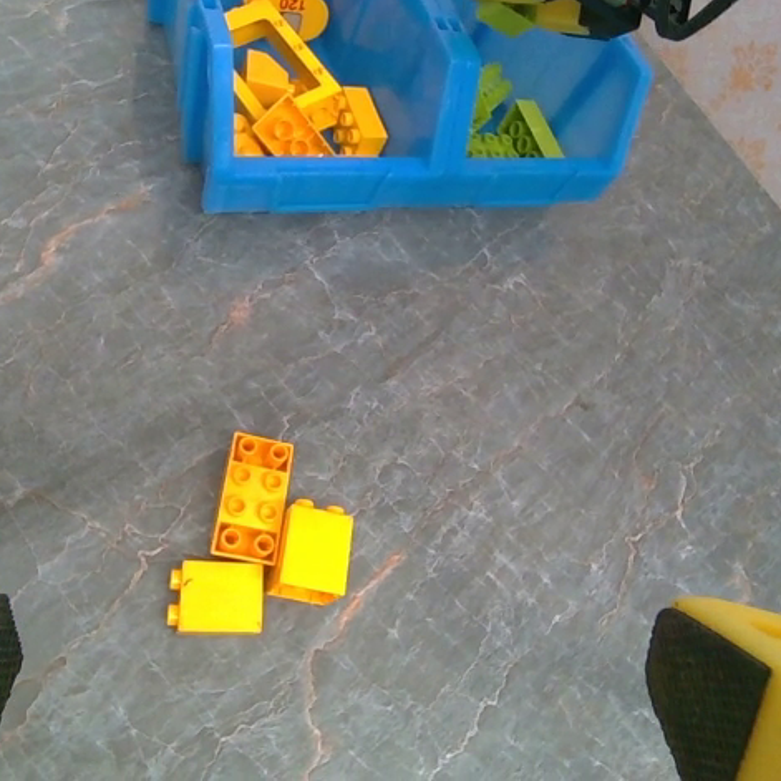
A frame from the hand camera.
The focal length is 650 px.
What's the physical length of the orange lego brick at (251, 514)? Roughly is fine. 63 millimeters
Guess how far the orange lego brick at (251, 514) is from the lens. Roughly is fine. 319 millimeters
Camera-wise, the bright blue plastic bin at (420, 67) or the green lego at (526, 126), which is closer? The bright blue plastic bin
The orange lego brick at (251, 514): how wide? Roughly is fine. 31 millimeters
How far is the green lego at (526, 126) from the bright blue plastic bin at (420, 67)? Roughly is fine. 140 millimeters
